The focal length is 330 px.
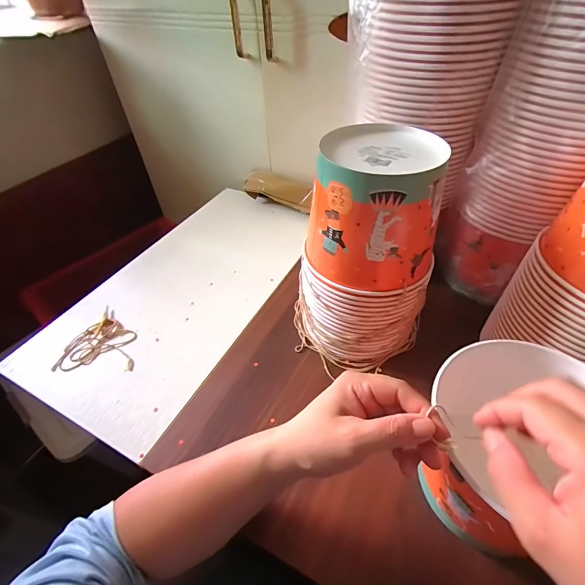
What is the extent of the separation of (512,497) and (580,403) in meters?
0.06

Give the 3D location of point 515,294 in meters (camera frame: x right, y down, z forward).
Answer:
(0.281, 0.003, 0.421)

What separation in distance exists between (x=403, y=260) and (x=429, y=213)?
2.11 inches

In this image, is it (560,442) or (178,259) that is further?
(178,259)

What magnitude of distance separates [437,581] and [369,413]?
0.19 m

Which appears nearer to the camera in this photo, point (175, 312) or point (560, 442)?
point (560, 442)

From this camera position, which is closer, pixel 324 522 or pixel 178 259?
pixel 324 522

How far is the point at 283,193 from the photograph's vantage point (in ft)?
2.48

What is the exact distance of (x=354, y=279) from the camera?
37.5cm

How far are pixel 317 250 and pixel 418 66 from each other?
22.8cm

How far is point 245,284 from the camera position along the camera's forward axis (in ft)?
1.92

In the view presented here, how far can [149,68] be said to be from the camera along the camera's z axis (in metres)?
1.09

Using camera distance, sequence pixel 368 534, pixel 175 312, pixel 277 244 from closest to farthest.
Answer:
pixel 368 534 < pixel 175 312 < pixel 277 244

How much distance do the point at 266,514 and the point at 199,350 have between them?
0.23m

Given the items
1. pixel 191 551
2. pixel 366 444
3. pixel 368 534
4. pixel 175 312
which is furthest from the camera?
pixel 175 312

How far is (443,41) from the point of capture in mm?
350

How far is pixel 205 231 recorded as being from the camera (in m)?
0.70

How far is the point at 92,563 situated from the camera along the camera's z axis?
26.4 cm

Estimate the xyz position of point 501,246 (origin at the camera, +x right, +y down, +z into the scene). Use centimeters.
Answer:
(28.1, -6.2, 44.9)

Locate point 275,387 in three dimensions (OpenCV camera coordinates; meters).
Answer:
(-0.022, 0.125, 0.442)

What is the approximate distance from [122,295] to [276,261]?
27.7 cm

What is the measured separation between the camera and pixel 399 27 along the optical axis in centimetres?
34.8

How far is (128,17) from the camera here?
39.37 inches
